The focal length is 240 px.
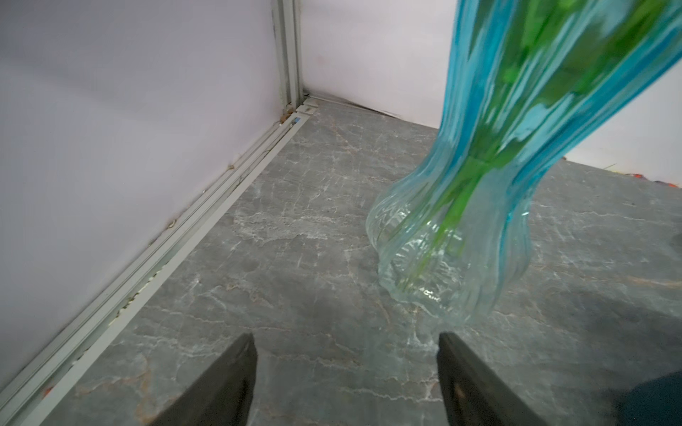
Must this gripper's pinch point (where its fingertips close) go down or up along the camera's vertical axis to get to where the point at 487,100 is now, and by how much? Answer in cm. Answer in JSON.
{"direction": "up", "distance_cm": 9.2}

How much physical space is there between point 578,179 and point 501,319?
26.8 centimetres

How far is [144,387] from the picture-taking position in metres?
0.15

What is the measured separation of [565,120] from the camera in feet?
0.30

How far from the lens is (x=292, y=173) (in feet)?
0.98

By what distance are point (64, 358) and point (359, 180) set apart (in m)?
0.29

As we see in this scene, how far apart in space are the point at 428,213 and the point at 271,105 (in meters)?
0.36

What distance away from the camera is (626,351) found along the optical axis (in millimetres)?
188

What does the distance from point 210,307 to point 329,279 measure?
97 millimetres

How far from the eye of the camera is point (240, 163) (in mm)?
355

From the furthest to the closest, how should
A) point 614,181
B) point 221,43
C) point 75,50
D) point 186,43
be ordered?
1. point 614,181
2. point 221,43
3. point 186,43
4. point 75,50

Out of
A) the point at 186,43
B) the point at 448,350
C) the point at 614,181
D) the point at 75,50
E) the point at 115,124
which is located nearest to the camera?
the point at 448,350

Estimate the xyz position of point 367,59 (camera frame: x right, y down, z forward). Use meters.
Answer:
(0.039, -0.230, 0.391)

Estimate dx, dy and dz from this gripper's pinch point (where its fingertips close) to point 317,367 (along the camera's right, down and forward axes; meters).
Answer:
(-0.018, 0.053, 0.072)

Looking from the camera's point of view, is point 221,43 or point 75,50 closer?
point 75,50

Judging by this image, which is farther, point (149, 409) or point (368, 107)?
point (368, 107)

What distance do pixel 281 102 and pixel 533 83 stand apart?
41.7 centimetres

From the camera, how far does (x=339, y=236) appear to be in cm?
24.1

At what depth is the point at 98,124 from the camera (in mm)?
198

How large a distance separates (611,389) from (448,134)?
0.21 m

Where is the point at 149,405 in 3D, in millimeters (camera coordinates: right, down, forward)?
(-122, 115, 149)

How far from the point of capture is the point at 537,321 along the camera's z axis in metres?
0.20

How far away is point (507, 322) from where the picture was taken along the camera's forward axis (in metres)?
0.20

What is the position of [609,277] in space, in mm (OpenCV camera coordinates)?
(259, 62, 233)

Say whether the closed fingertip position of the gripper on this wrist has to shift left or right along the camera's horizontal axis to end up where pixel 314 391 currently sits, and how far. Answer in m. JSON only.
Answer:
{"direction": "left", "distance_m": 0.020}

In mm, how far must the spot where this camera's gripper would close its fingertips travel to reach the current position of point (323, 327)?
97

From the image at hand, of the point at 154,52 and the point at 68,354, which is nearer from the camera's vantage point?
the point at 68,354
